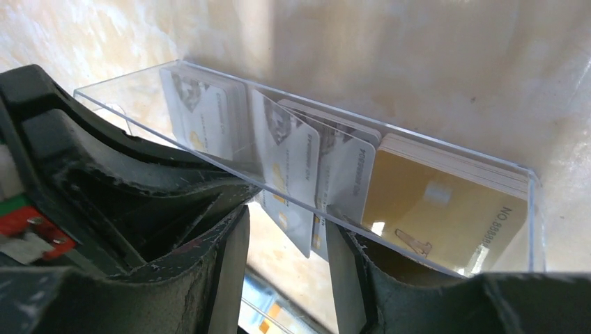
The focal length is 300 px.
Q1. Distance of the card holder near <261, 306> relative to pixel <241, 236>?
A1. 0.202 meters

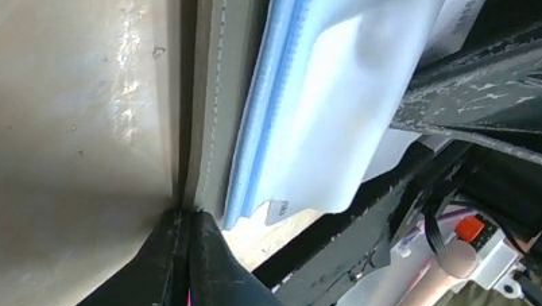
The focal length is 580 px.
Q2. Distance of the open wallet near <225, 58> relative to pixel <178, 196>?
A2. 0.046 meters

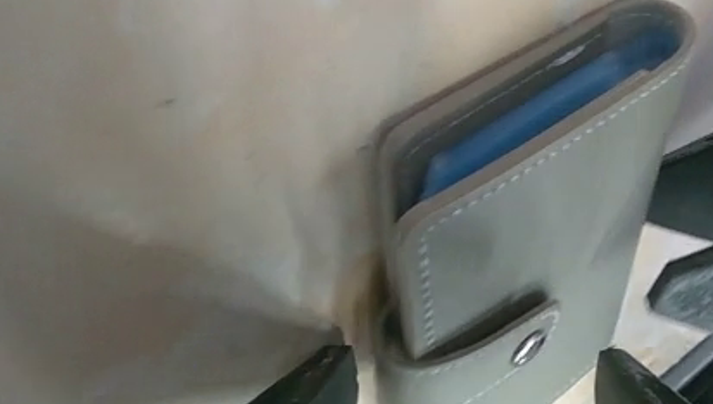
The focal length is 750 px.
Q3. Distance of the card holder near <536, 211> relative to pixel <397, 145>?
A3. 0.031 meters

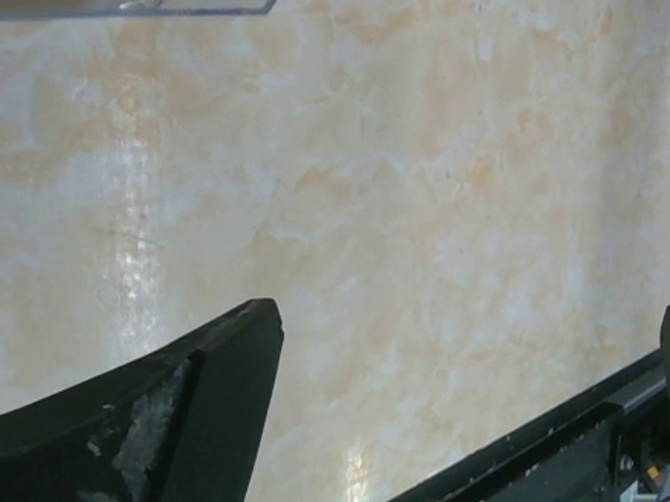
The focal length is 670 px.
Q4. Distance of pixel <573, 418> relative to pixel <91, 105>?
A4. 0.428 meters

